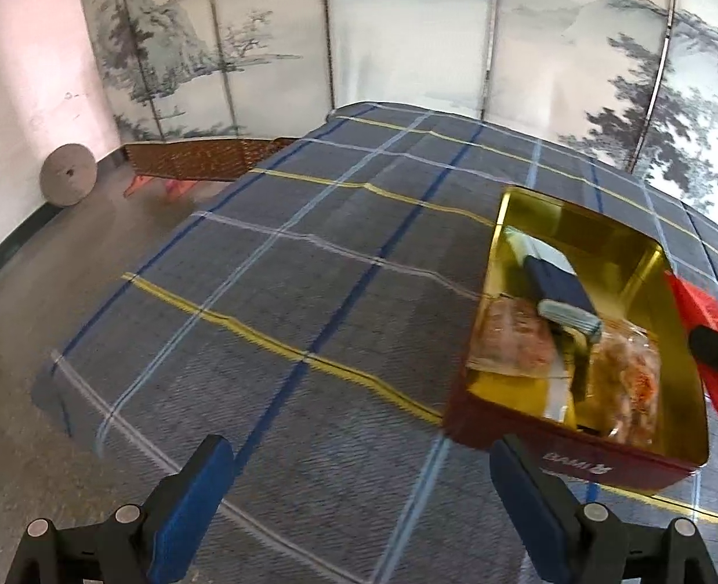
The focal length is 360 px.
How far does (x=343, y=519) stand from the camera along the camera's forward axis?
0.16 meters

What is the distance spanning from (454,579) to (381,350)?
150mm

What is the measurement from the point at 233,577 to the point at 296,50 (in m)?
1.34

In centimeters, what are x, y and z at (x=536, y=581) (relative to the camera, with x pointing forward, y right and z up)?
(12.3, 9.5, -14.8)

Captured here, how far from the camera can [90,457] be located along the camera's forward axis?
0.18m

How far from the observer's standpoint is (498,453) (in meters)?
0.09

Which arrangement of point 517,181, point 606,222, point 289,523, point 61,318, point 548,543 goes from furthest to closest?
point 61,318
point 517,181
point 606,222
point 289,523
point 548,543

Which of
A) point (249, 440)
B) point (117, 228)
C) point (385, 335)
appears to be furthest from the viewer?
point (117, 228)

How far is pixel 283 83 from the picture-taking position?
3.742 ft

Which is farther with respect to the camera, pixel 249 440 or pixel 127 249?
pixel 127 249

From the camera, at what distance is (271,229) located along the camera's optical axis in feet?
1.12

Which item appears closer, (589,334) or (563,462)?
(563,462)

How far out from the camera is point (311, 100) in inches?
45.51

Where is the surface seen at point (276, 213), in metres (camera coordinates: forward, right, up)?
(0.362, -0.086, 0.083)

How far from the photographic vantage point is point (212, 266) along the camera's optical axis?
0.31 meters

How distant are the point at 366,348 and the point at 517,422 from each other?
113 millimetres

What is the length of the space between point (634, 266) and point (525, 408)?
0.24 metres

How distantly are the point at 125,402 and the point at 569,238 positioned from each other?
41.4cm

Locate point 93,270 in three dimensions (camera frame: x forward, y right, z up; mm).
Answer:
(1379, -1277, 154)

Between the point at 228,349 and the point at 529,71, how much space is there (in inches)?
42.20

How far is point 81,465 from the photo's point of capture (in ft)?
0.58

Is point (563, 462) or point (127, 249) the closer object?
point (563, 462)

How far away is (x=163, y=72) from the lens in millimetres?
1233
